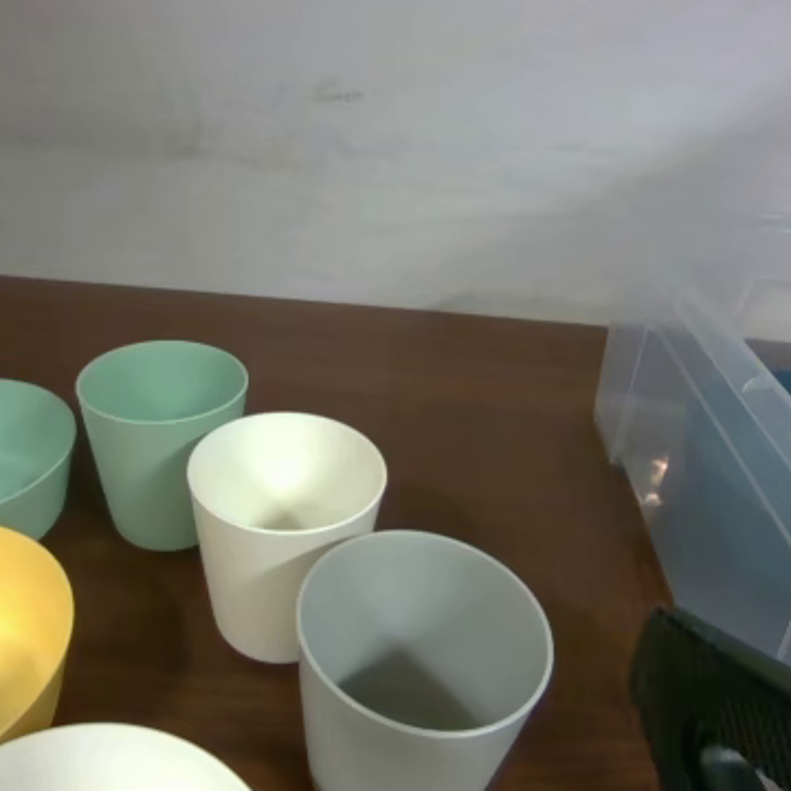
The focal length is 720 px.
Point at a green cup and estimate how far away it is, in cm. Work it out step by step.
Location: (159, 392)
Endpoints: (114, 523), (179, 341)
Apparent size = √((179 − 114)² + (523 − 341)²) = 193 px
Physical size ≈ 9.6 cm
Depth = focal length × physical size ÷ apparent size = 720 × 9.6 ÷ 193 = 35.8 cm
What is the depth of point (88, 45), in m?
0.545
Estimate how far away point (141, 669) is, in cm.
29.3
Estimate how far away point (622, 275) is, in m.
0.588
